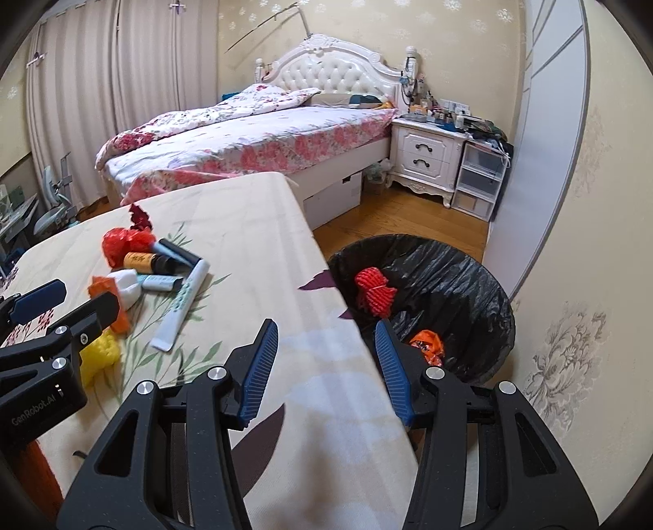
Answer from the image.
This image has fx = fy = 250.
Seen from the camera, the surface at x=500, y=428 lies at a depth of 4.8 cm.
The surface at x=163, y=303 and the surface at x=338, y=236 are 120.3 cm apart.
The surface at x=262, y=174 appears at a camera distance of 43.3 cm.
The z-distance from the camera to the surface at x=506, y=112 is 129.6 cm.
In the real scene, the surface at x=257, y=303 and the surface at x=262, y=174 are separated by 30.8 cm, point to point.
